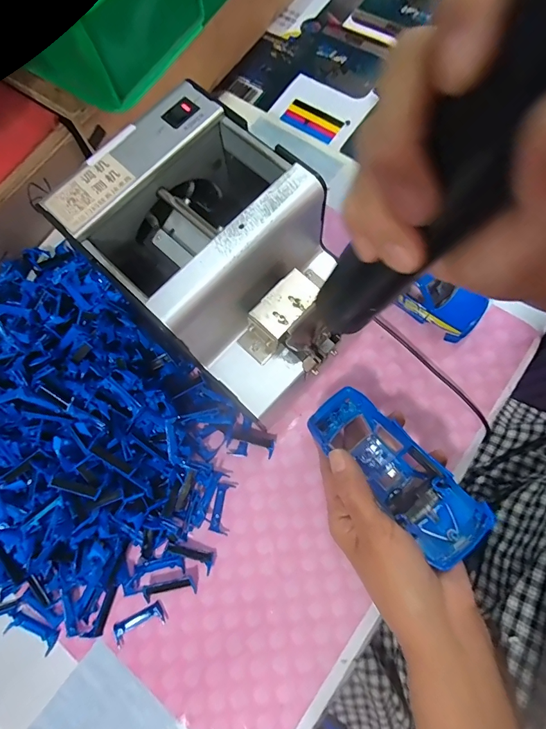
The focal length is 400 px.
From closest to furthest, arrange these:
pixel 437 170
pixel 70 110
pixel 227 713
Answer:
pixel 437 170, pixel 227 713, pixel 70 110

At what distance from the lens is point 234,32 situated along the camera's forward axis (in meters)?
0.41

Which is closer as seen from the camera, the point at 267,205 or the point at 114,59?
the point at 267,205

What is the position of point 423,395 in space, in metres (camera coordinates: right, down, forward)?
(0.128, 0.026, 0.335)

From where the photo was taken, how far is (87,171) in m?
0.23

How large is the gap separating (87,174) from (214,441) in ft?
0.70

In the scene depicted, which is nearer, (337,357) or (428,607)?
(428,607)

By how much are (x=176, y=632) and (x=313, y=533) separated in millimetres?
125

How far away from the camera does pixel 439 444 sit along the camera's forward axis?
33.0 centimetres

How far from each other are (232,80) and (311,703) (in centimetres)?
57.9

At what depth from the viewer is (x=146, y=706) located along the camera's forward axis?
28.1 cm

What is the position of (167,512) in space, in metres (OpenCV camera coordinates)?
(-0.082, 0.116, 0.310)

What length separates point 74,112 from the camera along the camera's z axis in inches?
12.49

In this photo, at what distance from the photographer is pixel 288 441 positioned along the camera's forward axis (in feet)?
1.09

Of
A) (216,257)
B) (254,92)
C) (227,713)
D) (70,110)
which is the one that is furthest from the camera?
(254,92)

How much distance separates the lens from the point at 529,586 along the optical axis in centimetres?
28.8

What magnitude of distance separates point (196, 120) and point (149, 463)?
0.24 metres

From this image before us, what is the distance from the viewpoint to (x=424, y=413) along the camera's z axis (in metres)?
0.33

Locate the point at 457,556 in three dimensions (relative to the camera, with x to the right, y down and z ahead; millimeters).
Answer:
(118, 122, 252)

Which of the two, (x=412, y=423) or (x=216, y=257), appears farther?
(x=412, y=423)

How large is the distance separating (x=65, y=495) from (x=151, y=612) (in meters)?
0.11

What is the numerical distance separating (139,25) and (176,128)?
12.6 centimetres

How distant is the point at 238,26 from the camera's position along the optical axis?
1.330 feet
